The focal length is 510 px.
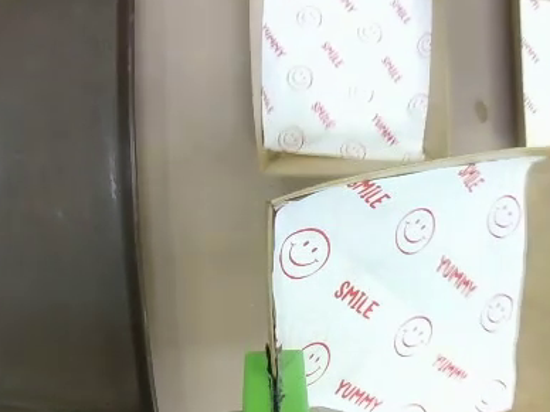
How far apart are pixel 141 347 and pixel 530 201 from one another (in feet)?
0.98

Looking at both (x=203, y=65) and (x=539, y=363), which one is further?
(x=203, y=65)

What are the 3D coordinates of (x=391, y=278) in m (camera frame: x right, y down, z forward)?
(0.036, 0.023, 0.156)

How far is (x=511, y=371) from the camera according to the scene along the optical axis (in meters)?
0.19

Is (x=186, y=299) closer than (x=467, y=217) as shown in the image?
No

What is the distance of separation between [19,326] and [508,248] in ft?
1.17

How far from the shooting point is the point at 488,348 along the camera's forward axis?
178mm

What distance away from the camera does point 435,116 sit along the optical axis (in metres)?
0.35

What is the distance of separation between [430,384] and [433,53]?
25.9 cm

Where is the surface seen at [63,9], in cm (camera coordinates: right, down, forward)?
(-15.6, -14.4, 33.7)

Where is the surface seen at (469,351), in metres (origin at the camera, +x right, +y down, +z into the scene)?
(0.072, 0.054, 0.175)

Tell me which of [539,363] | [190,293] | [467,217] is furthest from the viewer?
[190,293]

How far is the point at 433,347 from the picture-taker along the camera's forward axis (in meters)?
0.17

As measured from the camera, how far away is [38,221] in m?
0.36

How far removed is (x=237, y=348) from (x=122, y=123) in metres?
0.19

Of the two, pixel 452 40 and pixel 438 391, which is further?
pixel 452 40

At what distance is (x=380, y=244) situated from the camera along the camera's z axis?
153 mm

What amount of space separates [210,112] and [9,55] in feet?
0.53

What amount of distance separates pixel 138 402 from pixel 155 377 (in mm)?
27

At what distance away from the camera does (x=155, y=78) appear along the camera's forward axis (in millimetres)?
350

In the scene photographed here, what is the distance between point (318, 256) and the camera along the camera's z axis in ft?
0.48

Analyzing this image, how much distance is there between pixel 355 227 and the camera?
0.15 metres

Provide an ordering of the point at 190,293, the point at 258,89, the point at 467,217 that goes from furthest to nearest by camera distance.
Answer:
1. the point at 190,293
2. the point at 258,89
3. the point at 467,217
